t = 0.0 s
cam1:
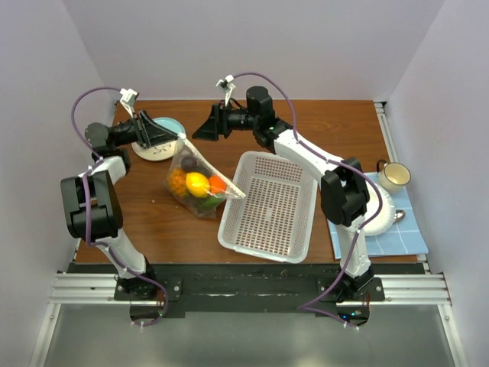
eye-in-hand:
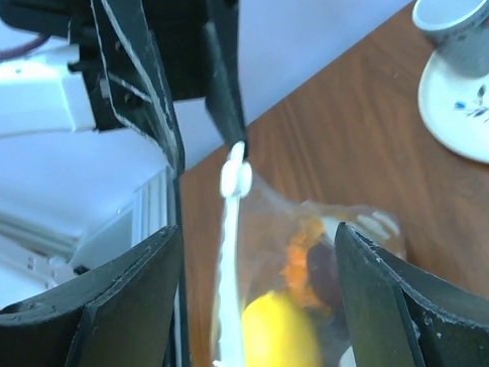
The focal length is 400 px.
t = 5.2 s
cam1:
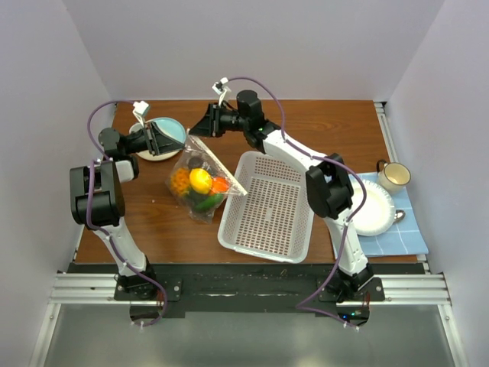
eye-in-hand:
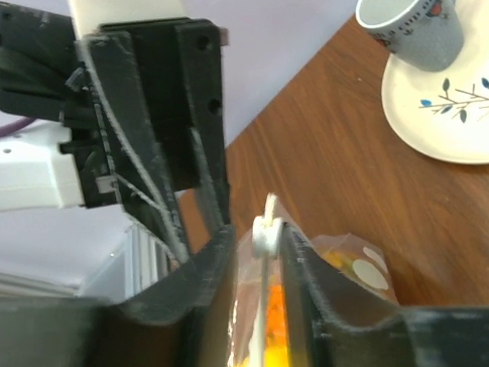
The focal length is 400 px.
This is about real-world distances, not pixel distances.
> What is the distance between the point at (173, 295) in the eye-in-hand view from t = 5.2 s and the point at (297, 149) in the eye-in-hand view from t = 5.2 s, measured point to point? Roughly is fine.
About 0.42 m
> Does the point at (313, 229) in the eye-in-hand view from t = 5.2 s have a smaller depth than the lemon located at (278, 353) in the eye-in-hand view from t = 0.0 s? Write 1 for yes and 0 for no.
0
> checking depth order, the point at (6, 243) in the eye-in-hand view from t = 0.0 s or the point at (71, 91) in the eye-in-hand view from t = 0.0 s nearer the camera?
The point at (71, 91) in the eye-in-hand view from t = 0.0 s
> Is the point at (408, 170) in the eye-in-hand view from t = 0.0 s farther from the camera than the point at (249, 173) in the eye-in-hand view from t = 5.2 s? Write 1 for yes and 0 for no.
0
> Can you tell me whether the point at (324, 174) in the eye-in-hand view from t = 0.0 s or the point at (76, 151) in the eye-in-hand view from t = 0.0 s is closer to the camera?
The point at (324, 174) in the eye-in-hand view from t = 0.0 s
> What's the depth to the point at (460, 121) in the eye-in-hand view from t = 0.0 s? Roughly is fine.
About 0.38 m
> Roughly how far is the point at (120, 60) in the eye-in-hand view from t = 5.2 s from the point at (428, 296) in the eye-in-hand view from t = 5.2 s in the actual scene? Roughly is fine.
About 0.28 m
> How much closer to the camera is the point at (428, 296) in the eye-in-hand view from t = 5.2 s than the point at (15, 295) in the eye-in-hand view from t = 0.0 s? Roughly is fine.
0.12 m
